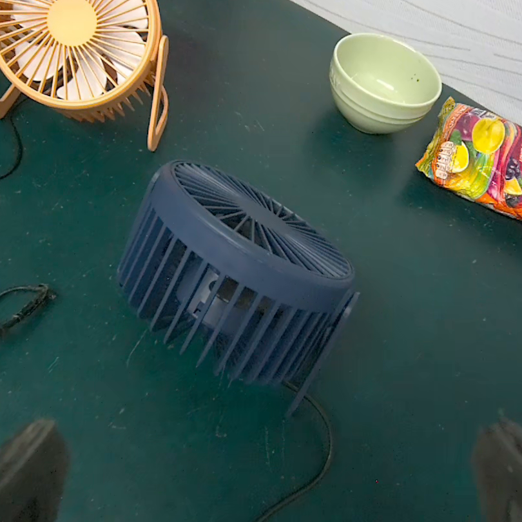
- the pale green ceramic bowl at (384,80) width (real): 4.7 inches
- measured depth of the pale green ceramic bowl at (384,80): 19.6 inches
